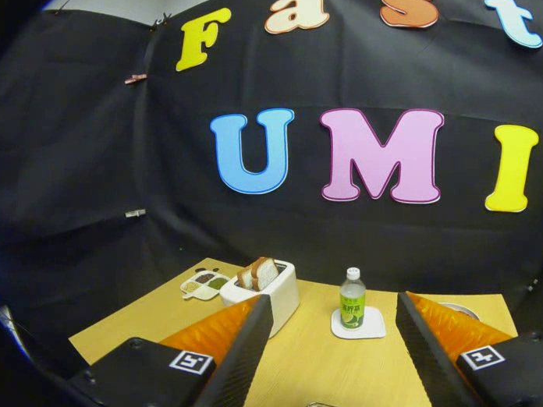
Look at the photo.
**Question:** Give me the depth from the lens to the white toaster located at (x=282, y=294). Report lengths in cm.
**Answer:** 60.3cm or so.

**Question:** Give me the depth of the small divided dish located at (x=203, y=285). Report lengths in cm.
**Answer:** 84.4cm or so.

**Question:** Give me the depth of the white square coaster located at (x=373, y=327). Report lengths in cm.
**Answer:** 52.9cm or so.

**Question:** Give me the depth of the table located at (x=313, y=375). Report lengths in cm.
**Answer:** 41.8cm or so.

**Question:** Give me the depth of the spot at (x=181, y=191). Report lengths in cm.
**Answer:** 109.8cm or so.

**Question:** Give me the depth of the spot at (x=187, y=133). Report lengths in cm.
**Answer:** 99.5cm or so.

